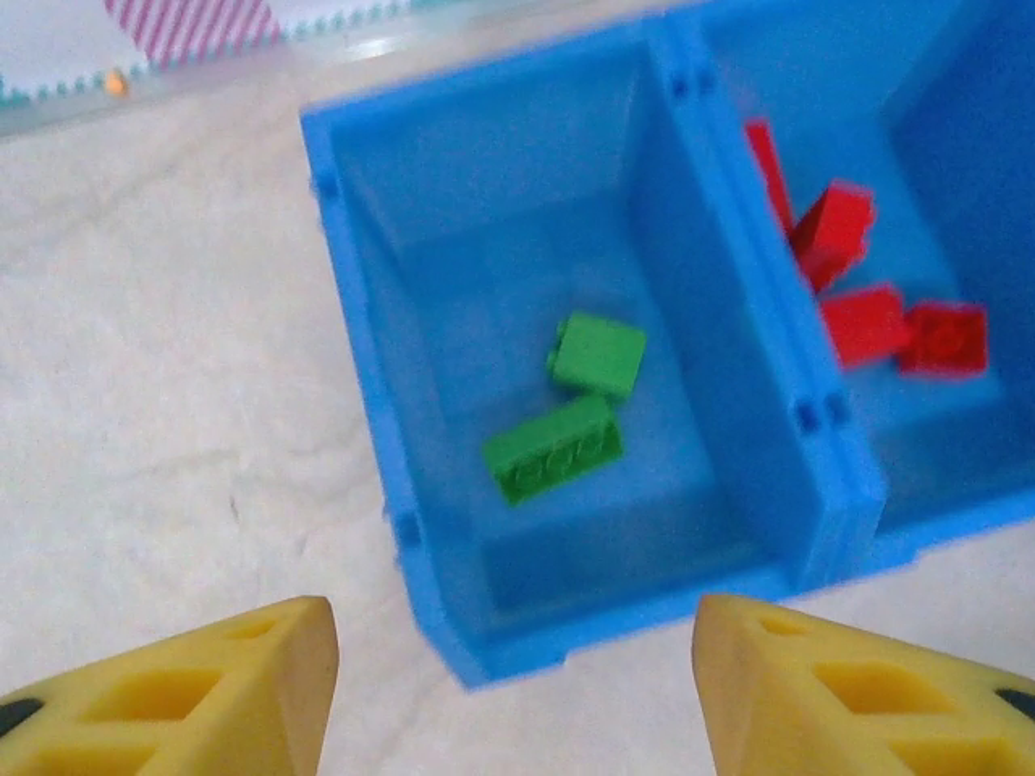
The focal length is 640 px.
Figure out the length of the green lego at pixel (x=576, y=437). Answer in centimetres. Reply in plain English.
Roughly 6.4 cm.

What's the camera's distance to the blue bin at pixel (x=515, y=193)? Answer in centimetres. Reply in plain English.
Its depth is about 33.2 cm.

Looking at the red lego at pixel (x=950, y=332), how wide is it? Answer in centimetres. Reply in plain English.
Roughly 3.6 cm.

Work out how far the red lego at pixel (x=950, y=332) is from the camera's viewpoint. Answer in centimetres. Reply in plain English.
I'd say 30.5 cm.

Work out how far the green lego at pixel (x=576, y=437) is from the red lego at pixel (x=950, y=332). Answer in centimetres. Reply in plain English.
They're about 18.9 cm apart.

